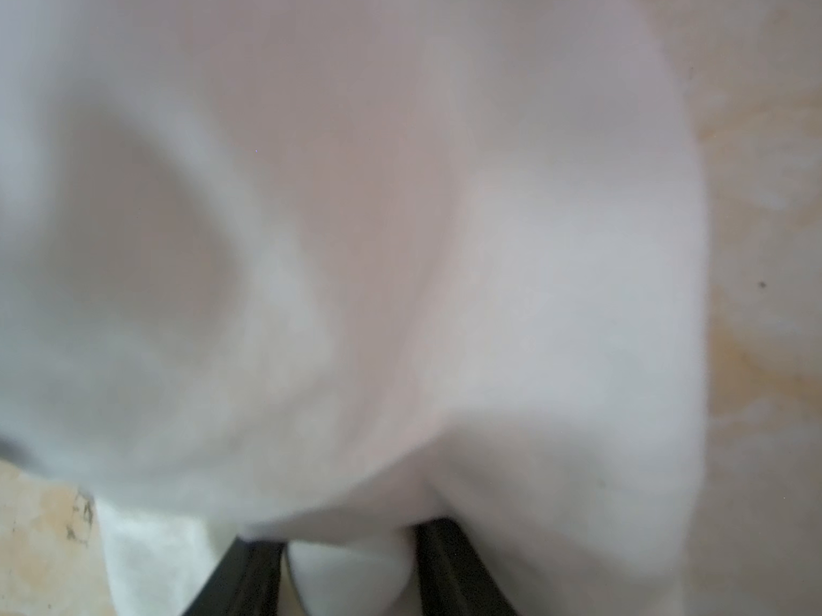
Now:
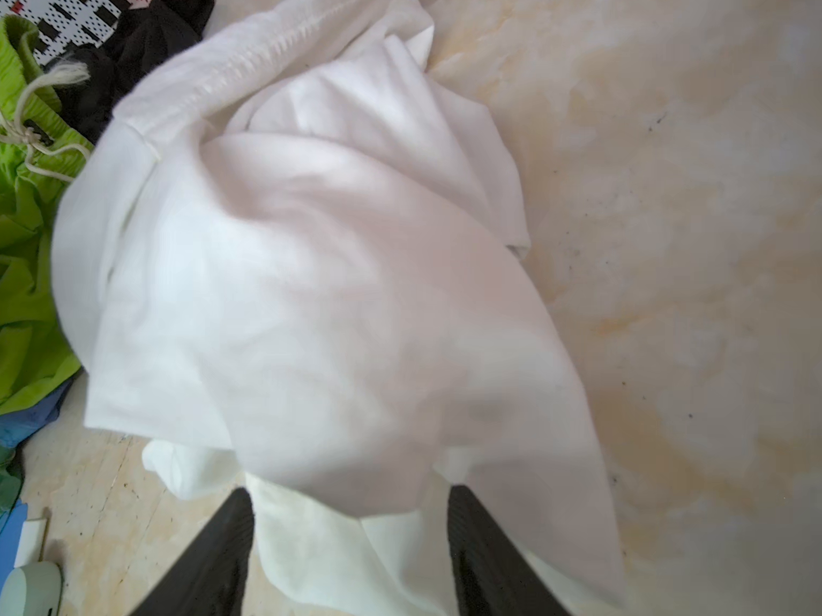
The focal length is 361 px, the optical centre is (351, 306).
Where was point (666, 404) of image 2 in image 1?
[725, 273]
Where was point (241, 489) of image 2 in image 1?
moved
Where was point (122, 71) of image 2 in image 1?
out of view
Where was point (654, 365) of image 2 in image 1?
[715, 214]
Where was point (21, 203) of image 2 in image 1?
out of view
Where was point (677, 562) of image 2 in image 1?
[708, 490]
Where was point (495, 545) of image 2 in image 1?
on the gripper
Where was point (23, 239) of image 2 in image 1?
out of view
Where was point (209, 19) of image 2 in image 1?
out of view
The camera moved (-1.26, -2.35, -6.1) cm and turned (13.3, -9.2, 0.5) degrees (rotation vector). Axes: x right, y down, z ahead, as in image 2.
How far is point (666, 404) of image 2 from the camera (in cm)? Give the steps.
In image 1: (725, 273)
Lens distortion: small
With the camera's turn undone = (725, 273) rotated by (-13.3, 9.2, -0.5) degrees = (873, 355)
Disparity in x = 873 - 666 = 207 px
Pixels from centre = 873 - 351 = 522 px
Depth = (focal length * move right - pixels from centre * move ahead) / disparity = (361 * (-1.26) - 522 * (-6.1)) / 207 = (-454.86 - (-3184.2)) / 207 = 2729.34 / 207 = 13.2 cm
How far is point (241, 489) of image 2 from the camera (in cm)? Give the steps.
In image 1: it moved, so can't triangulate
Estimated depth ≈ 9.5 cm
